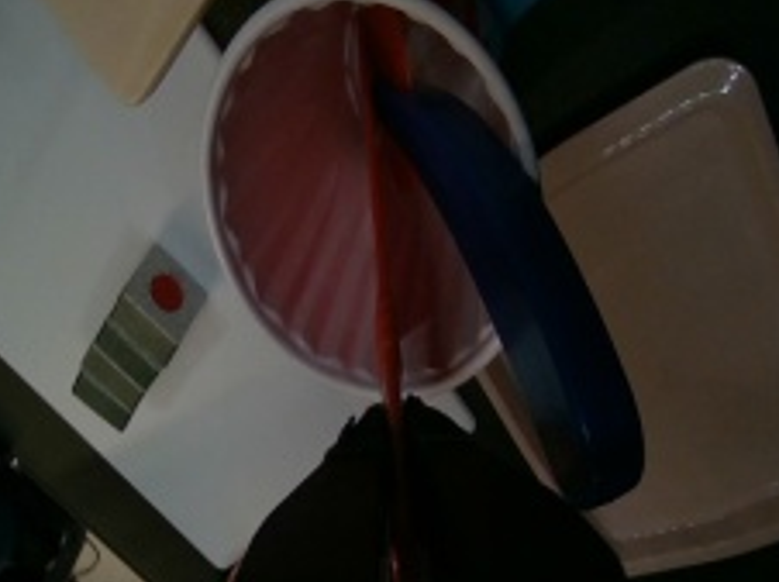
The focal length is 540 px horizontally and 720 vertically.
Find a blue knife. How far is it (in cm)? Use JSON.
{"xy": [508, 256], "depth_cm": 12.7}
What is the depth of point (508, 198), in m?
0.131
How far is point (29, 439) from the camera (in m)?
0.466
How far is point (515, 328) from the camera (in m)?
0.132
